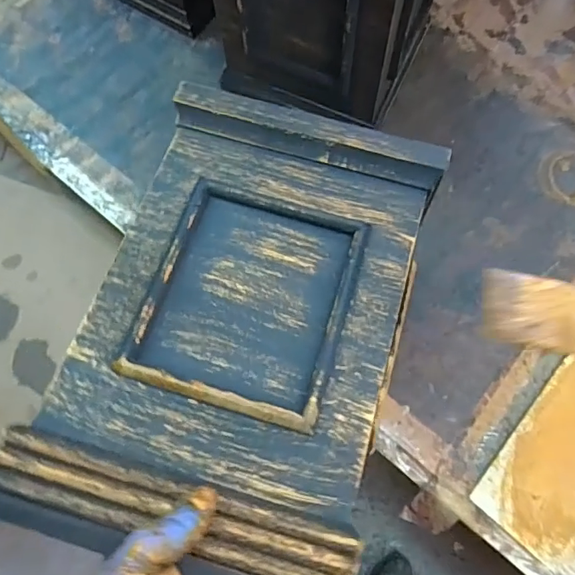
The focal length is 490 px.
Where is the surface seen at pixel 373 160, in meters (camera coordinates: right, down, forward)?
(0.063, -0.092, 0.344)

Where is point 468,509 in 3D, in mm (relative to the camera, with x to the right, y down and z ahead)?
(171, 208, 454)

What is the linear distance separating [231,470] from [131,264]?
144 mm

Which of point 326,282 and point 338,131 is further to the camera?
point 338,131

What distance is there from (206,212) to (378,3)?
0.793ft

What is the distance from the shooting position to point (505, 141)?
1.843 ft

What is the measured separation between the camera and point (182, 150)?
1.169 ft

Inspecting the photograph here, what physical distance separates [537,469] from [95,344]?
41.7cm

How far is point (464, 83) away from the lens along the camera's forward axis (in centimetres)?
59.5

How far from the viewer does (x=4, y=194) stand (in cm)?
90.9

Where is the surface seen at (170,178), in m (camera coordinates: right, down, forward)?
(-0.082, -0.077, 0.348)

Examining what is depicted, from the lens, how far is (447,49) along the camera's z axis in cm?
61.5

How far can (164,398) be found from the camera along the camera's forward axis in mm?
297

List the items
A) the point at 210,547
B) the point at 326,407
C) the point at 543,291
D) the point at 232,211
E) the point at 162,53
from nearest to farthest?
the point at 543,291
the point at 210,547
the point at 326,407
the point at 232,211
the point at 162,53

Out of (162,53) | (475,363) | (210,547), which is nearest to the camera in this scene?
(210,547)

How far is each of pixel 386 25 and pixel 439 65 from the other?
0.227 metres

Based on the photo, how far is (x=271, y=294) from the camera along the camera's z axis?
12.51 inches

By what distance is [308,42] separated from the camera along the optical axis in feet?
1.536

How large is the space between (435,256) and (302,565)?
36.8 cm

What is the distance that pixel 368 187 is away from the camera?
341 millimetres

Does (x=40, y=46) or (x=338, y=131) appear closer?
(x=338, y=131)

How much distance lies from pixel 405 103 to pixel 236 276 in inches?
15.34
